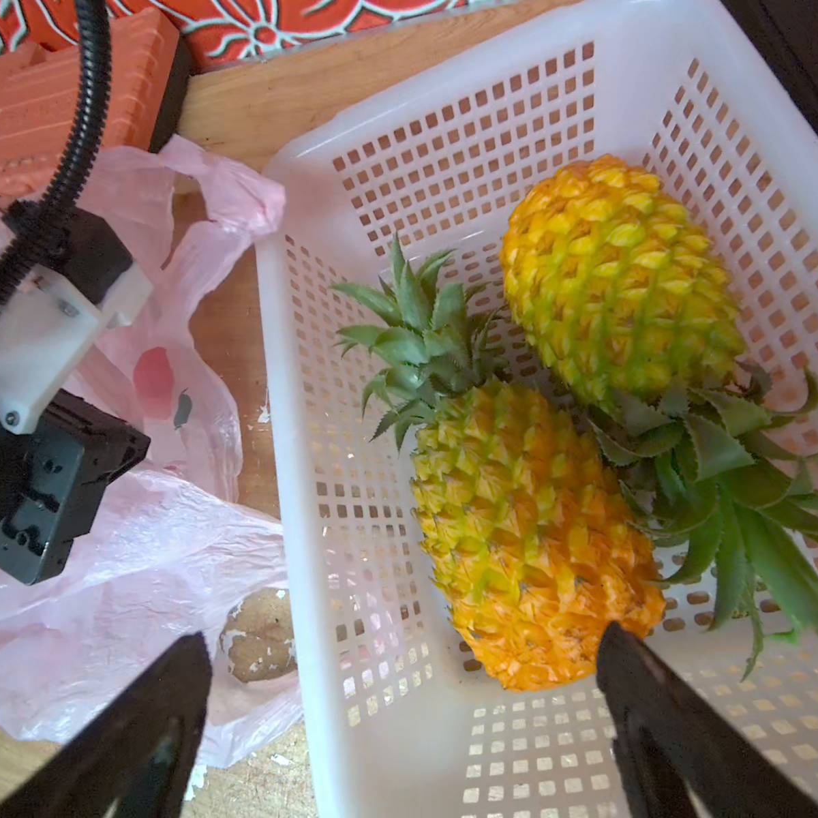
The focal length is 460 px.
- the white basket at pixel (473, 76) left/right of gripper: Right.
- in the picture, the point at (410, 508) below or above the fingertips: Above.
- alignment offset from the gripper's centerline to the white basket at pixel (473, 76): 36 mm right, 125 mm up.
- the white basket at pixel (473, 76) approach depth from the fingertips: 250 mm.
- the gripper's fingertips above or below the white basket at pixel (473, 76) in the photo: Below.
